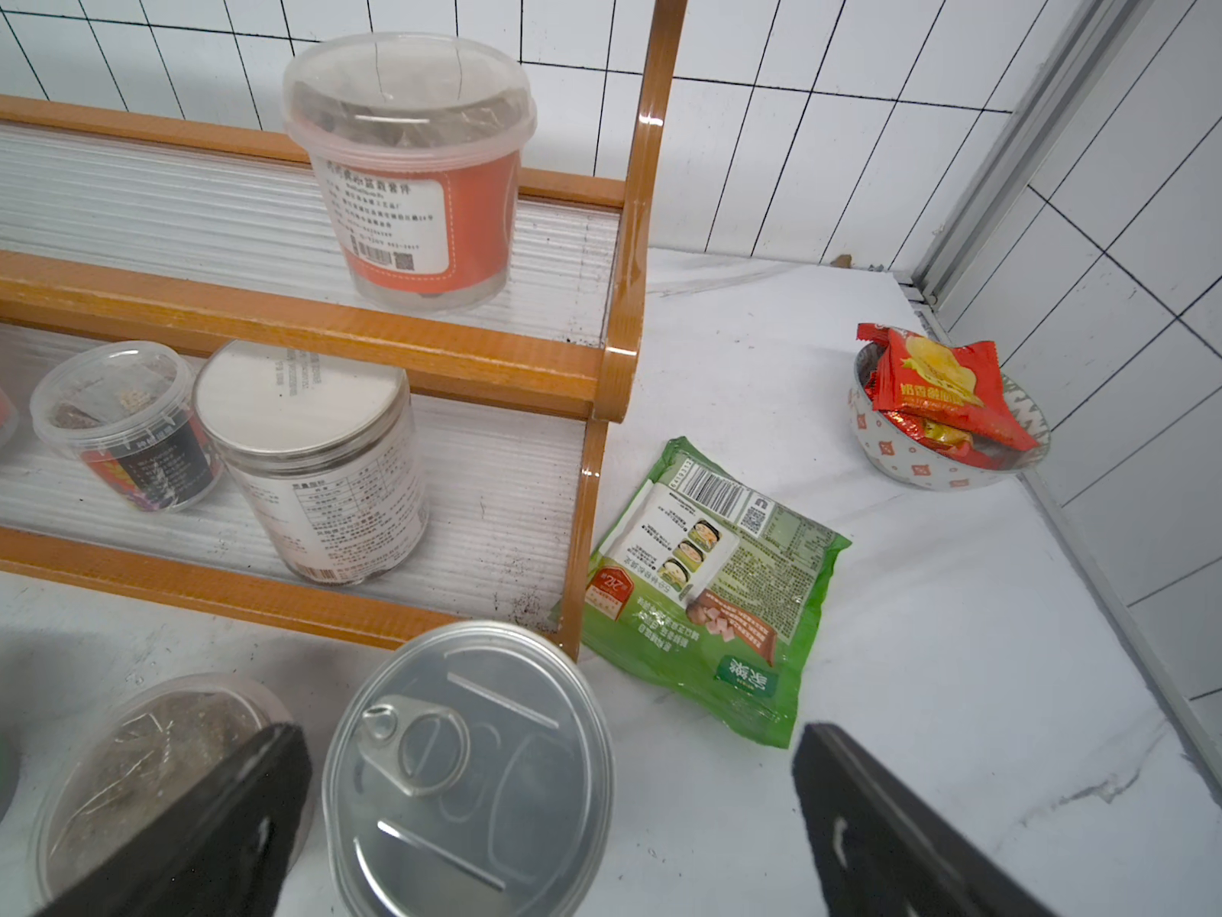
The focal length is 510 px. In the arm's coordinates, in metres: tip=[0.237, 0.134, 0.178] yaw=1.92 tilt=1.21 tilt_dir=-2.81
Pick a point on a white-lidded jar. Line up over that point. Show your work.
White-lidded jar: at (304, 418)
Where the gripper would land: (548, 807)
Offset right in the picture ≈ -0.103 m
Offset up in the picture ≈ 0.125 m
Picture right, in the arm's axes = (cos(yaw), sin(yaw)) = (cos(1.92), sin(1.92)) = (-0.342, 0.940)
Picture up, in the arm's axes = (-sin(yaw), cos(yaw)) = (-0.940, -0.342)
Move = offset right * picture right + offset up * picture up = -0.103 * (-0.342, 0.940) + 0.125 * (-0.940, -0.342) = (-0.082, -0.140) m
Goal = tip + move = (0.237, 0.134) + (-0.082, -0.140) = (0.155, -0.006) m
Distance to move = sqrt((-0.082)^2 + (-0.140)^2) = 0.162 m
Lined up before the move (within 0.02 m)? 0.162 >= 0.02, so no
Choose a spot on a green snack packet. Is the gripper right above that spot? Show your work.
Green snack packet: at (711, 568)
Where the gripper would land: (548, 807)
Offset right in the picture ≈ 0.097 m
Offset up in the picture ≈ 0.134 m
Picture right, in the arm's axes = (cos(yaw), sin(yaw)) = (cos(1.92), sin(1.92)) = (-0.342, 0.940)
Picture up, in the arm's axes = (-sin(yaw), cos(yaw)) = (-0.940, -0.342)
Move = offset right * picture right + offset up * picture up = 0.097 * (-0.342, 0.940) + 0.134 * (-0.940, -0.342) = (-0.159, 0.045) m
Goal = tip + move = (0.237, 0.134) + (-0.159, 0.045) = (0.078, 0.179) m
Distance to move = sqrt((-0.159)^2 + 0.045^2) = 0.165 m
Lined up (within 0.02 m)? 0.165 >= 0.02, so no
